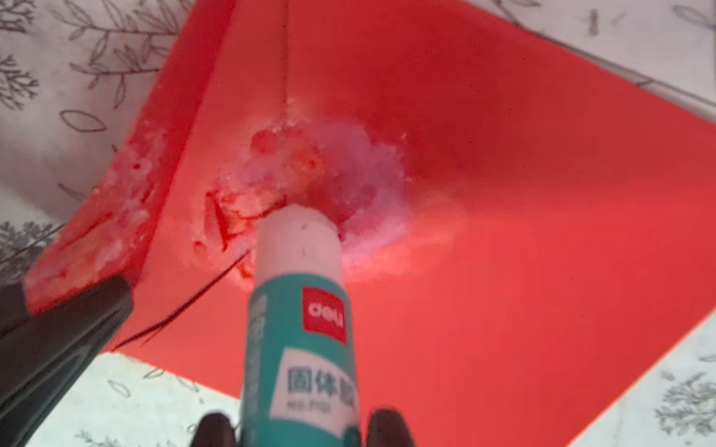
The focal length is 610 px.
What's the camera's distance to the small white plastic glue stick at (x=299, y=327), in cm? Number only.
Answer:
9.1
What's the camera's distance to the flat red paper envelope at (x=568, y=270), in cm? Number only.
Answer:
12.7
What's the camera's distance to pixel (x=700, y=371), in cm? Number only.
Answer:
14.6
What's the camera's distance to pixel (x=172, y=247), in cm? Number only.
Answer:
12.3
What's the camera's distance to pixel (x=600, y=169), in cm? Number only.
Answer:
11.2
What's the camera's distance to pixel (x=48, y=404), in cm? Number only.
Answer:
11.3
